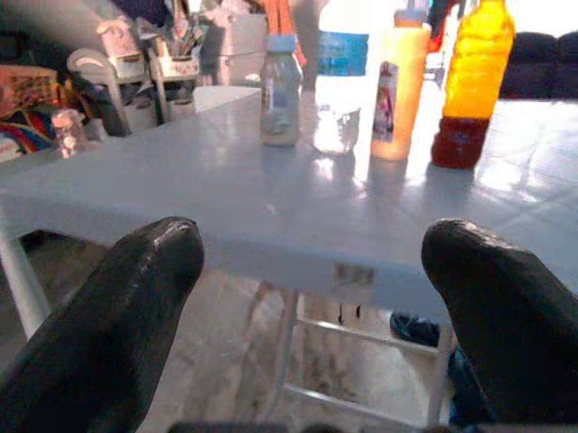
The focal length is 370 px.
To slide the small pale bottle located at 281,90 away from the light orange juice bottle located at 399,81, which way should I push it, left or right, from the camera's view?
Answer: left
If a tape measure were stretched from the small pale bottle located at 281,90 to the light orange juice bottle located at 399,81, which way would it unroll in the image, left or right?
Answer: right
